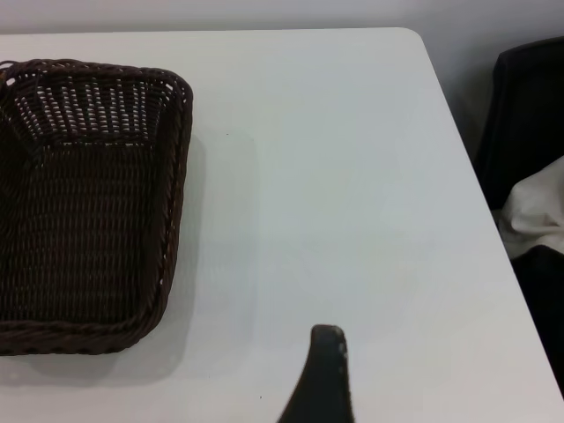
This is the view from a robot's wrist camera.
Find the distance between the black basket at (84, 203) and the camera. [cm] 55.0 cm or so.
